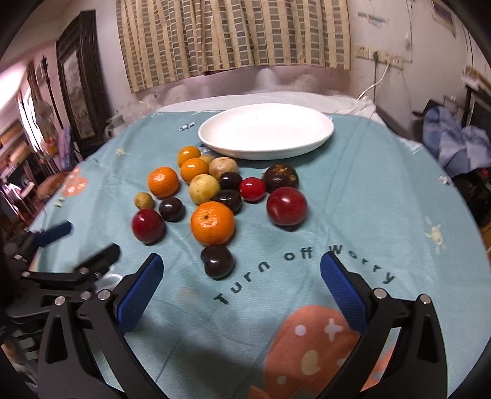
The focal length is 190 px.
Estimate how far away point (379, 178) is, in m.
0.203
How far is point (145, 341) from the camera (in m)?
0.109
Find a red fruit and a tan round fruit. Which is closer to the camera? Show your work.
Red fruit: pixel (287, 204), depth: about 17.4 cm
Tan round fruit: pixel (203, 186), depth: about 21.6 cm
Compare the depths: 17.4 < 21.6
Closer to the camera: red fruit
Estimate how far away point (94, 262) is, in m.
0.107
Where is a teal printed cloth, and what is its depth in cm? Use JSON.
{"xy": [266, 331], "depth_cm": 11.2}
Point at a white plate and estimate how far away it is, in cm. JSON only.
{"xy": [256, 130], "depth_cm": 37.0}
